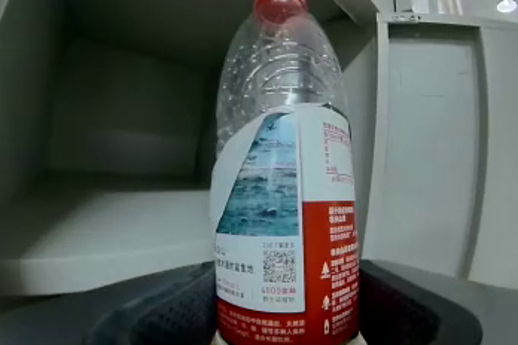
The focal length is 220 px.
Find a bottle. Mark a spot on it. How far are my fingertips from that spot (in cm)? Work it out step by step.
Where the fingertips would meet: at (299, 263), depth ≈ 11.0 cm
Bottle: at (285, 189), depth ≈ 6.8 cm
Forward = object depth - fingertip depth = 6.8 - 11.0 = -4.2 cm
Right of the fingertips ≈ -0.8 cm
Down from the fingertips ≈ -4.4 cm
Distance = sqrt(forward^2 + right^2 + down^2) = sqrt((-4.2)^2 + (-0.8)^2 + (-4.4)^2) = 6.1 cm
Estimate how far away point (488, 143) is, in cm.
15.3
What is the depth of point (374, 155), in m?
0.19
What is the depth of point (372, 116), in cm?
21.1
